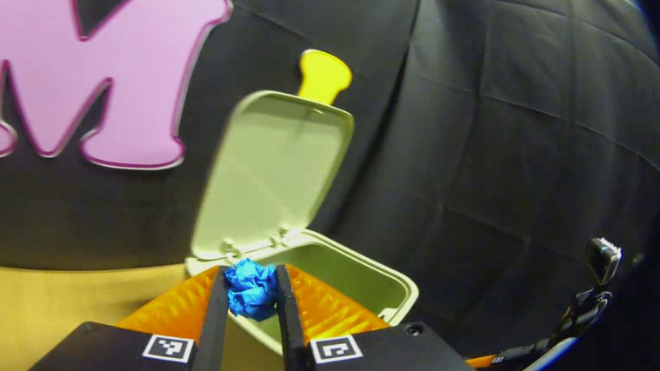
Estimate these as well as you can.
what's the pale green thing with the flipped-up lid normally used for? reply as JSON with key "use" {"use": "storing small items"}
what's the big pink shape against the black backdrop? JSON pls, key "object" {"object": "letter M"}
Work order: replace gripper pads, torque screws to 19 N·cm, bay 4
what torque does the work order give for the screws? 19 N·cm
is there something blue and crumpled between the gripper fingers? yes, there is
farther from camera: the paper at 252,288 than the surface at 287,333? Yes.
